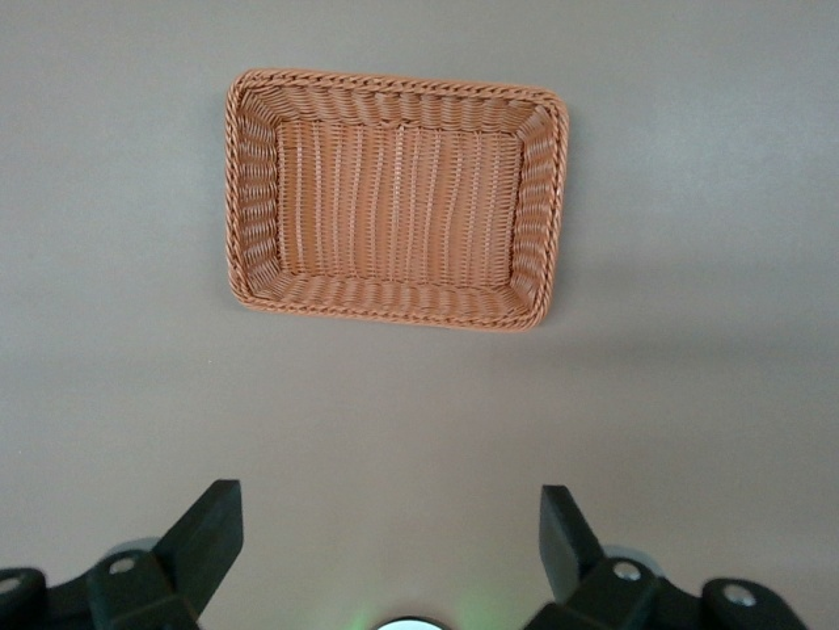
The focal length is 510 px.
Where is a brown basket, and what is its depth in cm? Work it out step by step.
Location: (391, 197)
Opposite edges: (227, 187), (559, 211)
Size in pixels = √((559 - 227)² + (211 - 187)²) = 333 px
Physical size ≈ 34.3 cm
Distance = focal length · physical size / size in pixels = 510 · 34.3 / 333 = 52.5 cm
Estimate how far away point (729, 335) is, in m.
0.595
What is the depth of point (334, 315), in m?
0.549
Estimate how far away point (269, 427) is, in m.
0.641
